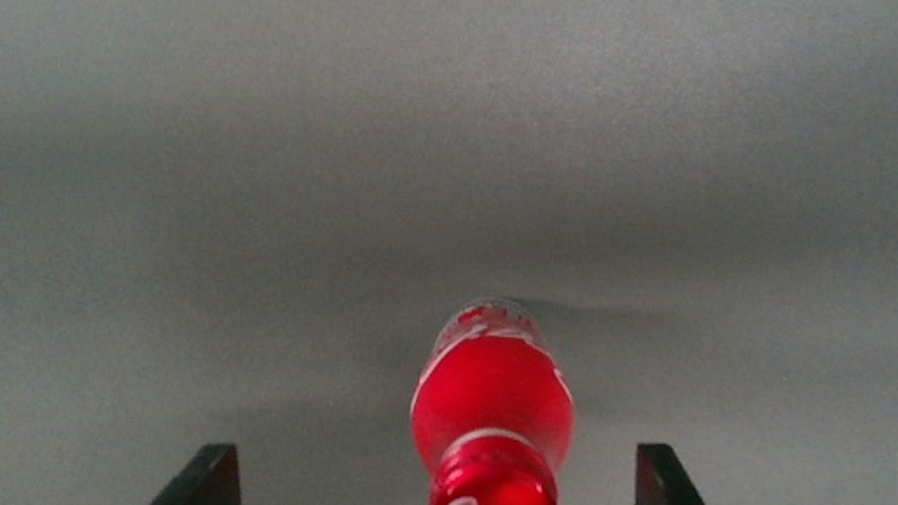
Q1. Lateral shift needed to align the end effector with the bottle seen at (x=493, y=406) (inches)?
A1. right by 0.6 inches

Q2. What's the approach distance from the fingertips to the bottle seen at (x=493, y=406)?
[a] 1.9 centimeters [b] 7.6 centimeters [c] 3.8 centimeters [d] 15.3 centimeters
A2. a

